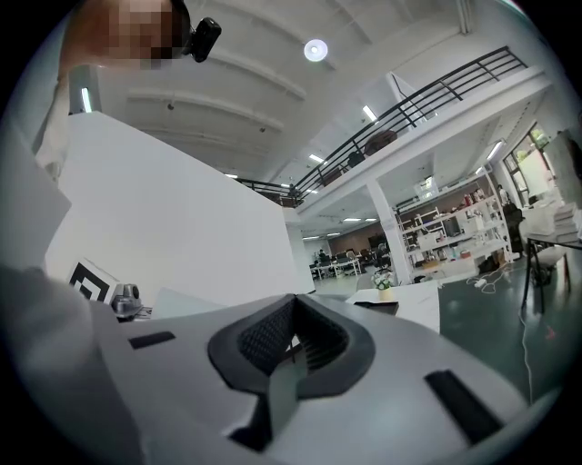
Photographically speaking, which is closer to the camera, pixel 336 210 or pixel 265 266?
pixel 265 266

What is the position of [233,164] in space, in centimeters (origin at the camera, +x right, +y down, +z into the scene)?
(-301.0, -314.5, 601.9)

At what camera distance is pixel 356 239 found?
22.708ft

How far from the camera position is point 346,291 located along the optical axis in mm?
3807

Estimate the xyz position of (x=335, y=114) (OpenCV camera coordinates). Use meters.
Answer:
(1.165, -3.319, 3.218)

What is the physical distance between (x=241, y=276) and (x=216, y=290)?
283mm

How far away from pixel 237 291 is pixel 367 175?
3.088 m

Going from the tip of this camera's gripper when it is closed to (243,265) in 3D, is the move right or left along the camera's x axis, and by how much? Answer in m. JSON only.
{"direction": "left", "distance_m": 0.542}

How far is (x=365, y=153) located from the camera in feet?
9.554

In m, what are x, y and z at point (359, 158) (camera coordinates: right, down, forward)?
(1.780, -1.945, 3.330)

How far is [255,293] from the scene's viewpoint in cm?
135.8

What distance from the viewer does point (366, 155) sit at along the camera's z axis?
3125 mm

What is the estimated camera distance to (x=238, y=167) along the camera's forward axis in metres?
6.288

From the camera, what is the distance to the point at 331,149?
20.348 ft

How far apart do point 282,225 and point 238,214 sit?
0.651m

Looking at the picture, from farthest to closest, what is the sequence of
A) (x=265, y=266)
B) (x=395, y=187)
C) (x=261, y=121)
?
(x=261, y=121), (x=395, y=187), (x=265, y=266)

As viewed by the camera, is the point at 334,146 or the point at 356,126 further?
the point at 334,146

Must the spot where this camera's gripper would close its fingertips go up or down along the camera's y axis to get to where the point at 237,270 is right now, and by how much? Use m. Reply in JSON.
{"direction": "down", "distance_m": 0.372}

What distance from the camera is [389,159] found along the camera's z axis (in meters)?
2.224

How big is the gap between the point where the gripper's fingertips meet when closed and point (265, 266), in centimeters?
154.5

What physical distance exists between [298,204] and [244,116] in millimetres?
3864

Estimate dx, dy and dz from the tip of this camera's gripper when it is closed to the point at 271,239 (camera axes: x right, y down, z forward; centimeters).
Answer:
(-29.8, 8.1, 165.9)

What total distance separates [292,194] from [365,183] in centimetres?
265.1

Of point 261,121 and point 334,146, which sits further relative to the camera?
point 334,146

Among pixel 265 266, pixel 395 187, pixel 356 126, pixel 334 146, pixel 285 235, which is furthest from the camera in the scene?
pixel 334 146

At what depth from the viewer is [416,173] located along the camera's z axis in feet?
9.314

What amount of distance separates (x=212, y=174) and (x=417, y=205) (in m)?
3.440
